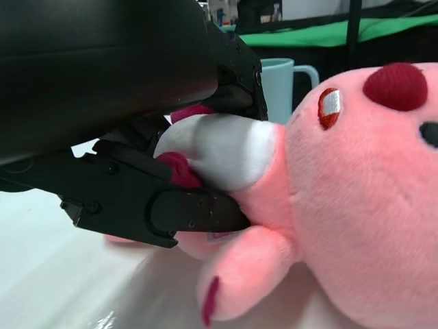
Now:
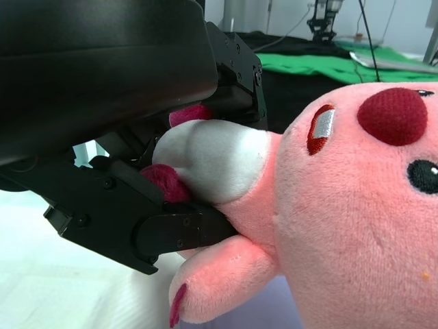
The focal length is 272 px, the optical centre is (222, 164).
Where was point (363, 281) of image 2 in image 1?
moved
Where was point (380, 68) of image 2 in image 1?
out of view
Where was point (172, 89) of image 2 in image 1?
on the gripper
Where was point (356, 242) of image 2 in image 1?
moved
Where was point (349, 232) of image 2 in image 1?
moved
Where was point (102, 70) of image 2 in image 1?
on the gripper
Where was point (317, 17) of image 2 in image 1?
out of view
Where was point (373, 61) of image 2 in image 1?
out of view
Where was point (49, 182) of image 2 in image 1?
on the gripper
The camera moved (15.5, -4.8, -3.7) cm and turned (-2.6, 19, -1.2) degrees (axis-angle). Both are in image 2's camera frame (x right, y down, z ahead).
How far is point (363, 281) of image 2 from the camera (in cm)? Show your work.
Same point in image 1: it moved, so can't triangulate
Estimated depth ~ 7.2 cm
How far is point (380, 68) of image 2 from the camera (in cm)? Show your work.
Same point in image 1: out of view, so can't triangulate
Estimated depth ~ 81.1 cm
